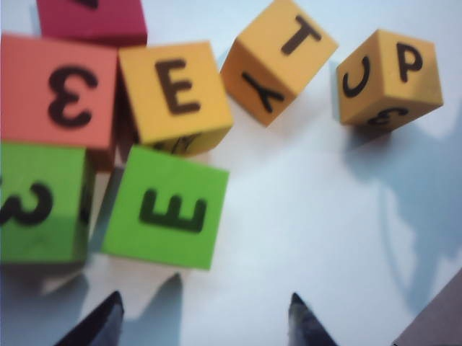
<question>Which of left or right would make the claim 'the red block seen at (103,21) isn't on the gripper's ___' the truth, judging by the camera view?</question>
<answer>right</answer>
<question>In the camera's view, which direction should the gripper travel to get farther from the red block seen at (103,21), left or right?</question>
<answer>right</answer>
